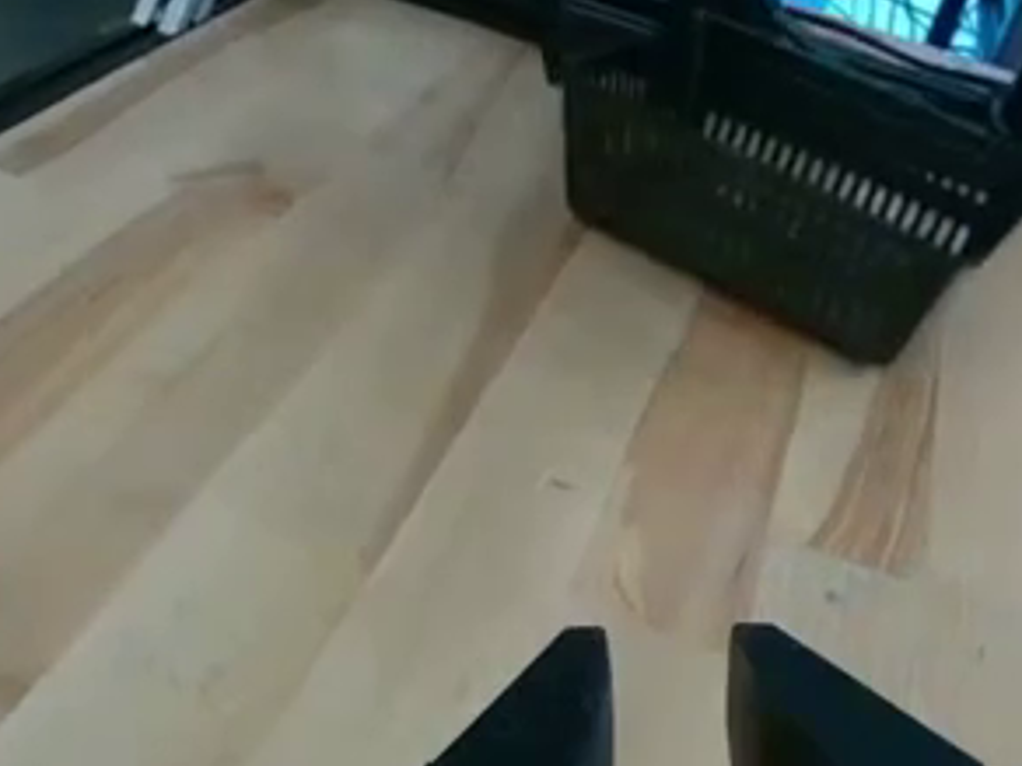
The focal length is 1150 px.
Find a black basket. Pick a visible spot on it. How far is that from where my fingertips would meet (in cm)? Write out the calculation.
Where the fingertips would meet: at (699, 691), depth ≈ 10.9 cm
Black basket: at (813, 187), depth ≈ 36.6 cm
Ahead = object depth - fingertip depth = 36.6 - 10.9 = 25.7 cm
Right of the fingertips ≈ 6.2 cm
Down from the fingertips ≈ -11.8 cm
Straight-line distance = sqrt(ahead^2 + right^2 + down^2) = sqrt(25.7^2 + 6.2^2 + (-11.8)^2) = 29.0 cm
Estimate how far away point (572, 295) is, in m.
0.380
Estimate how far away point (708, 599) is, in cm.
28.7
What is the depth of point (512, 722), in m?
0.084
